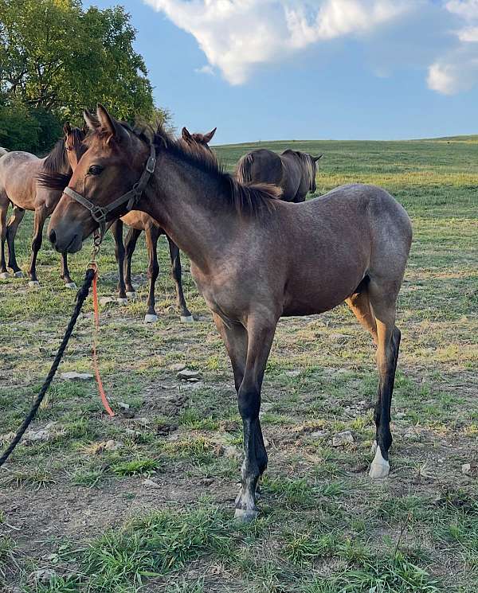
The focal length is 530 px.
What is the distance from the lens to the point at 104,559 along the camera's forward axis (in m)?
2.67

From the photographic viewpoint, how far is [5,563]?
2.69 metres

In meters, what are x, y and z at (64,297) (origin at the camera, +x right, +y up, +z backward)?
(-2.67, -0.01, -8.06)

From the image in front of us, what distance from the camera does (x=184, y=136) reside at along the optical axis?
3.42m

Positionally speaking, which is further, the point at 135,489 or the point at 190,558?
the point at 135,489

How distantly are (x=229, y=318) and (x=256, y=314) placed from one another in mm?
237

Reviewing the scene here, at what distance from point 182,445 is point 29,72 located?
34.0 m

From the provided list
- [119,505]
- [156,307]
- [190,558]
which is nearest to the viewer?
[190,558]

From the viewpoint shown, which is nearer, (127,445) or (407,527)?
(407,527)

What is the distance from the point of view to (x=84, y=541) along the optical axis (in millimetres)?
2854

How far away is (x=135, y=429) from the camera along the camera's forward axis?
4188 millimetres

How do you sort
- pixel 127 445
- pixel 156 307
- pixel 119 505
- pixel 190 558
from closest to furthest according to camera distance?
pixel 190 558 < pixel 119 505 < pixel 127 445 < pixel 156 307

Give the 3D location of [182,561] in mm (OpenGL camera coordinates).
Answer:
(-288, -1361, -2701)

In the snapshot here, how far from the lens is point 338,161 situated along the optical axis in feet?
110

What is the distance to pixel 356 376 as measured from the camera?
5168 millimetres

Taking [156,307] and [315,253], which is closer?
[315,253]

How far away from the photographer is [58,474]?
358cm

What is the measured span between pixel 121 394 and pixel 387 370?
2418mm

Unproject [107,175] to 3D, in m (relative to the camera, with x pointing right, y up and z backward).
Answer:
(-0.72, 0.66, -2.88)

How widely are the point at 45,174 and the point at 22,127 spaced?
28455 millimetres

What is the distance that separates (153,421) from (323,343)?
2.56 meters

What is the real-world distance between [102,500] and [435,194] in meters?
21.0

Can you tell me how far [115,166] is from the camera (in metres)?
2.88
